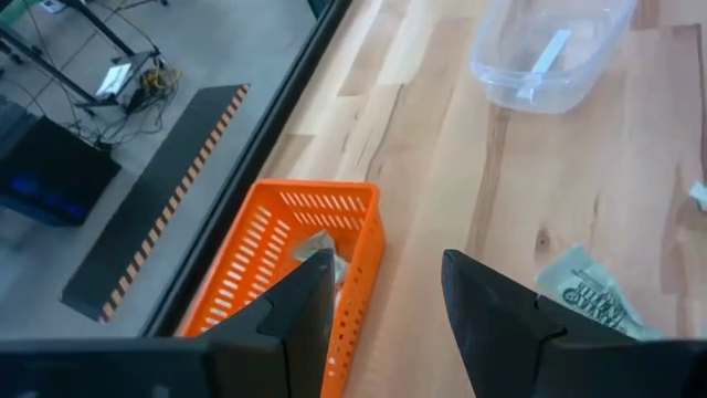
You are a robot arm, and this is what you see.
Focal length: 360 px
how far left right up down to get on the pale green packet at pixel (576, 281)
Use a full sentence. The in-plane displacement between the gripper axis and the pale green packet at pixel (576, 281) amounts to 0.110 m to the right and 0.052 m down.
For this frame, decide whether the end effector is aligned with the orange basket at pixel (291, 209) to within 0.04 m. No
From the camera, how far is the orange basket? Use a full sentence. In this image, the depth of the orange basket is roughly 0.297 m.
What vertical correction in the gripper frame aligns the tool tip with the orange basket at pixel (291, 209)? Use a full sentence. In the tool frame, the vertical correction needed to align with the orange basket at pixel (291, 209) is 0.052 m down.
